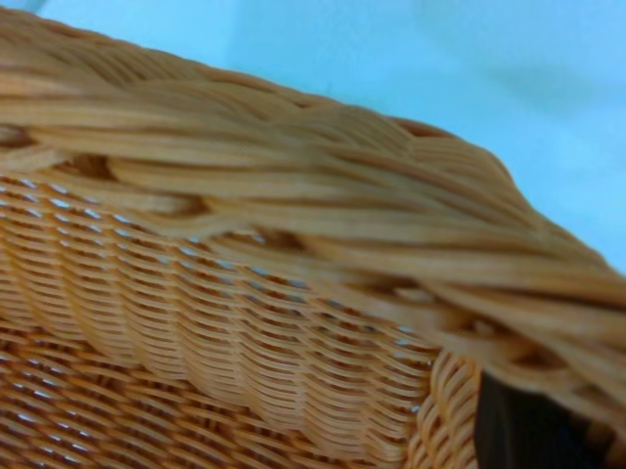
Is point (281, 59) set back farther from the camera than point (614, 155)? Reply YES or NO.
YES
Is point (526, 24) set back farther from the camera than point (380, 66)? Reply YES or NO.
NO
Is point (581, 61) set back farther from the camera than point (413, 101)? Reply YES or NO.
NO
